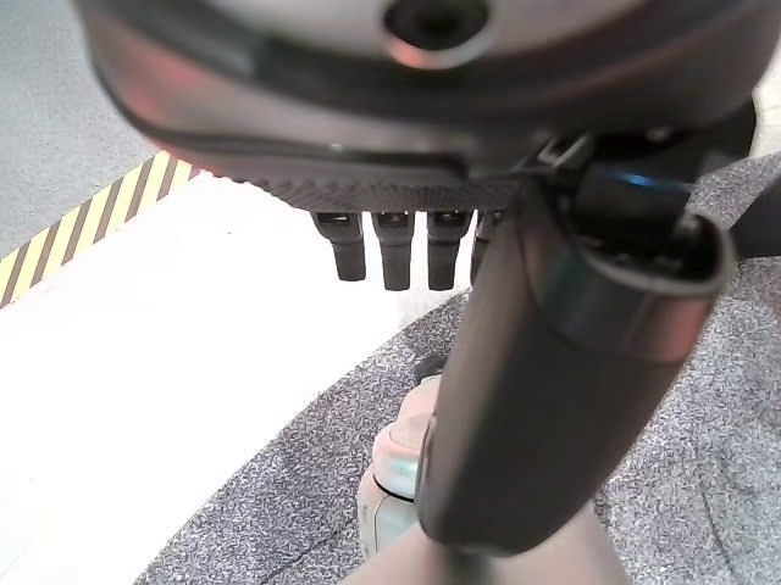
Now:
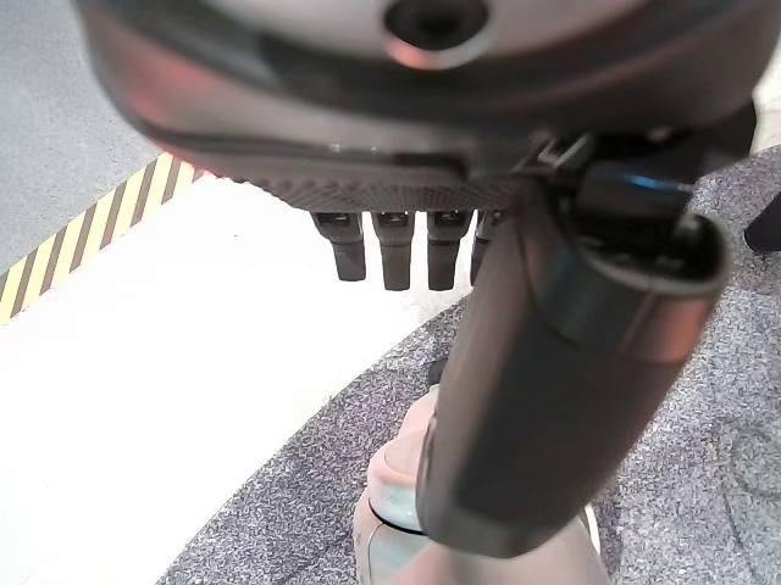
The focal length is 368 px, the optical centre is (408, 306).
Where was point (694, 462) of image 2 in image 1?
[674, 461]
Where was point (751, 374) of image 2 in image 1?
[727, 376]
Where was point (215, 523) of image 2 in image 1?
[199, 518]
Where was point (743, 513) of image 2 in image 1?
[722, 512]
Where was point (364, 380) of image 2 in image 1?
[353, 377]
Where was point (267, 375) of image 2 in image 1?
[257, 371]
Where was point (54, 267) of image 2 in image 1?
[46, 260]
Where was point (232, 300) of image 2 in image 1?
[224, 296]
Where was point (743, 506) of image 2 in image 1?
[722, 504]
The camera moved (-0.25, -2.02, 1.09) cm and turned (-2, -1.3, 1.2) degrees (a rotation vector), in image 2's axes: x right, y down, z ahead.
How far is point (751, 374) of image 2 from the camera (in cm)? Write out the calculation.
Same point in image 1: (727, 376)
Lens distortion: small
Corrected for the turn = (727, 376) rotated by (2, 1.3, -1.2) degrees = (741, 357)
Parallax in y = 357 − 374 = -17 px
Pixels from centre = 357 − 306 = 51 px
Depth = (focal length × move down − pixels from centre × move ahead) / parallax = (368 × (-2.02) − 51 × 1.09) / (-17) = (-743.36 − 55.59) / (-17) = -798.95 / (-17) = 47.0 cm
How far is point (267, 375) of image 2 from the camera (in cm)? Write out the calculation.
Same point in image 1: (257, 371)
Lens distortion: small
Corrected for the turn = (257, 371) rotated by (2, 1.3, -1.2) degrees = (269, 360)
Parallax in y = 360 − 375 = -15 px
Pixels from centre = 360 − 306 = 54 px
Depth = (focal length × move down − pixels from centre × move ahead) / parallax = (368 × (-2.02) − 54 × 1.09) / (-15) = (-743.36 − 58.86) / (-15) = -802.22 / (-15) = 53.5 cm
